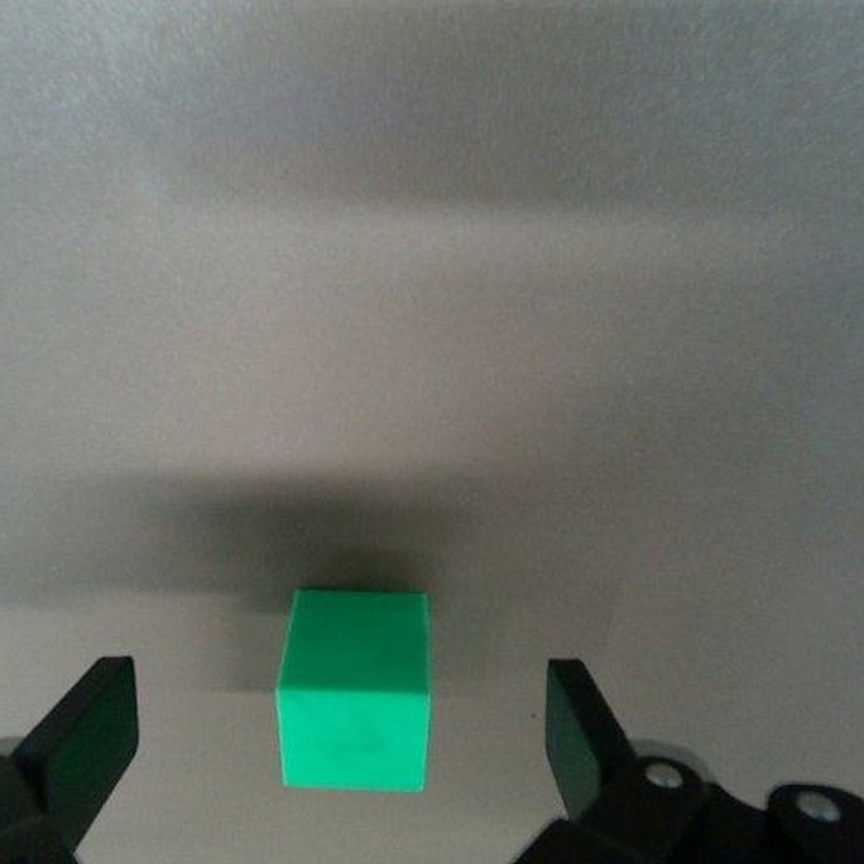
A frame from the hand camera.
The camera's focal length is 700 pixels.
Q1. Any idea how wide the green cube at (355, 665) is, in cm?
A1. Approx. 3.2 centimeters

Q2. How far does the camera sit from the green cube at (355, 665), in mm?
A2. Approx. 154 millimeters

